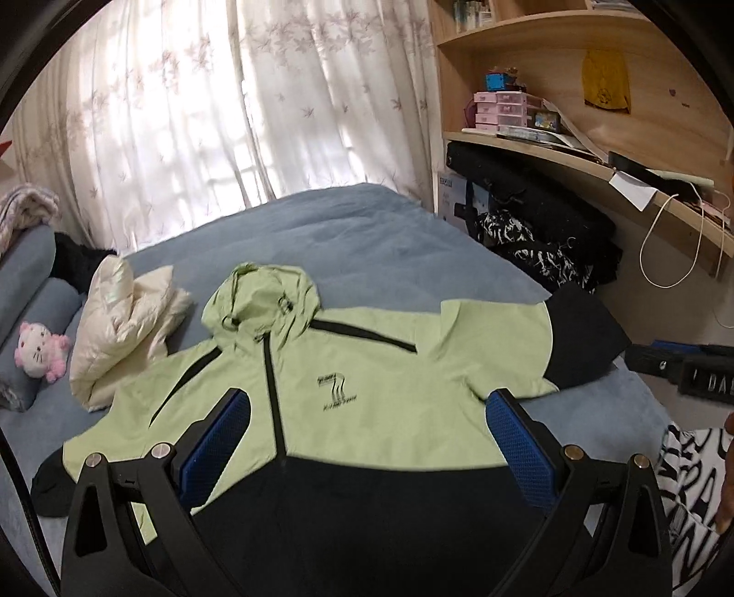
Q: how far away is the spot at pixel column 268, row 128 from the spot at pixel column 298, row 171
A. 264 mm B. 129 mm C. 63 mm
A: A
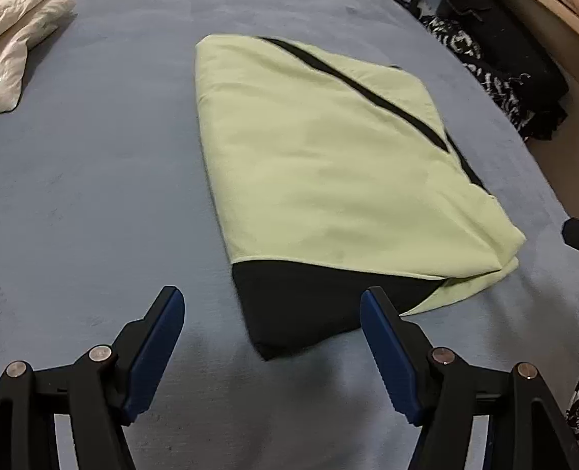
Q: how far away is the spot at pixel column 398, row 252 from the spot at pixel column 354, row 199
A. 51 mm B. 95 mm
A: A
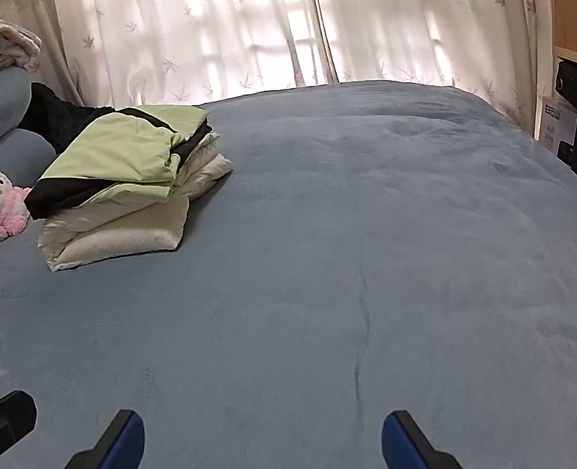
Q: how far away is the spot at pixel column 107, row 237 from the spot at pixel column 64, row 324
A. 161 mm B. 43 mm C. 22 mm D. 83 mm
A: A
